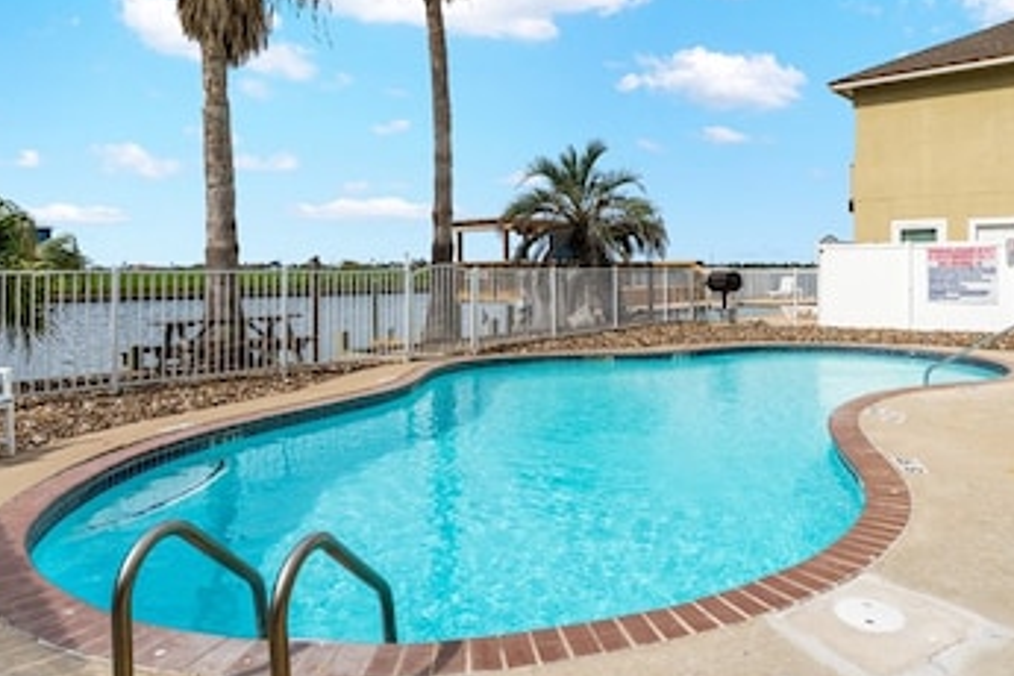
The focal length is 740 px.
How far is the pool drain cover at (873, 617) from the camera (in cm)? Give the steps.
Endpoints: (832, 609), (905, 621)
Physical size ≈ 32.9 cm
Size in pixels = √((905 − 832)² + (621 − 609)²) = 74 px
Distance from the camera = focal length × physical size ÷ size in pixels = 740 × 32.9 ÷ 74 = 329.0 cm
